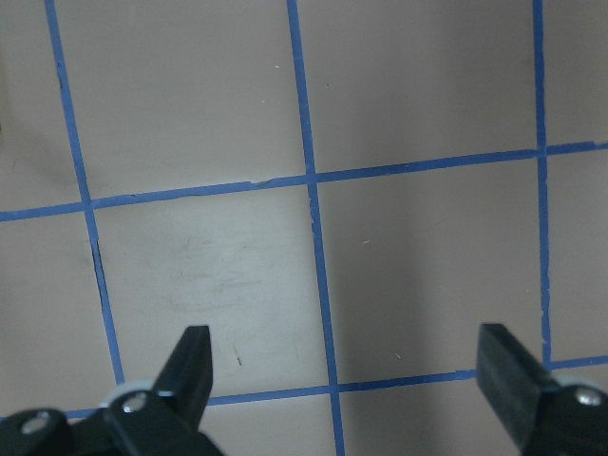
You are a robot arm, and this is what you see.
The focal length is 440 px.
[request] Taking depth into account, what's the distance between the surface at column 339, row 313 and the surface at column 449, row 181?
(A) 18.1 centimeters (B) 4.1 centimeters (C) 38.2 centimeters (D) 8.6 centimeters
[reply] A
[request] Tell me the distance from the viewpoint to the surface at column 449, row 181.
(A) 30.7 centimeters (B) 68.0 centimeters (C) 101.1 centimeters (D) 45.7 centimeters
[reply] D
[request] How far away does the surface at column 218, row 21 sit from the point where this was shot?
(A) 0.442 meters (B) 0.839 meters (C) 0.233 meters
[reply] A
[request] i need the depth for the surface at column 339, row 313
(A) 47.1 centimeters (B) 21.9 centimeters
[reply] A
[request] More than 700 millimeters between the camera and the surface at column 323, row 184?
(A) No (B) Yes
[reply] A
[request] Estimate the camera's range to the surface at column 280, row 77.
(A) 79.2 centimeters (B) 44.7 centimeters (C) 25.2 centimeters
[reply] B
